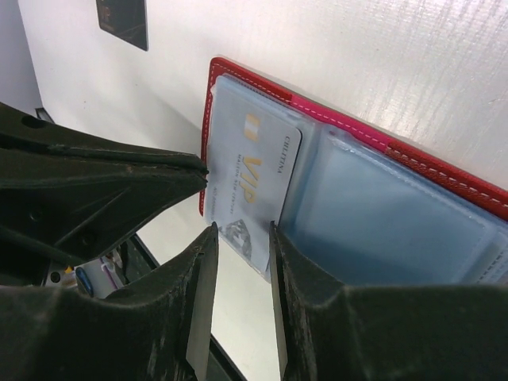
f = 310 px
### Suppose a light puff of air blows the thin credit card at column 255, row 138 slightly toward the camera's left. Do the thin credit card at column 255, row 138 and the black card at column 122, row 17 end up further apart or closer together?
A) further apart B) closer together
B) closer together

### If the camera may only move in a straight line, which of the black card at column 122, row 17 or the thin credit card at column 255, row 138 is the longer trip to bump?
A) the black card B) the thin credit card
A) the black card

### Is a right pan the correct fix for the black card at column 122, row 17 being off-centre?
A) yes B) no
B) no

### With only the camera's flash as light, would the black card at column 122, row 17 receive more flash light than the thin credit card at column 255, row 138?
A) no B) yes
A) no

